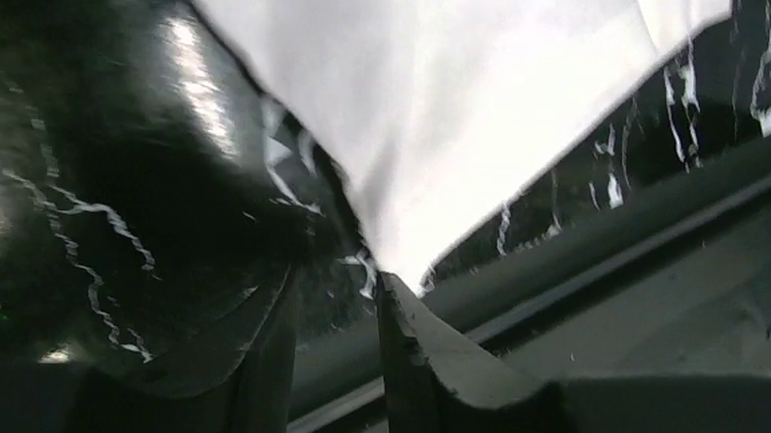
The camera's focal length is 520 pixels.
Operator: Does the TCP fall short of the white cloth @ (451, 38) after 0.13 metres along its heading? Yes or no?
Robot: no
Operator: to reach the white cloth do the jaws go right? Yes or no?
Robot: yes
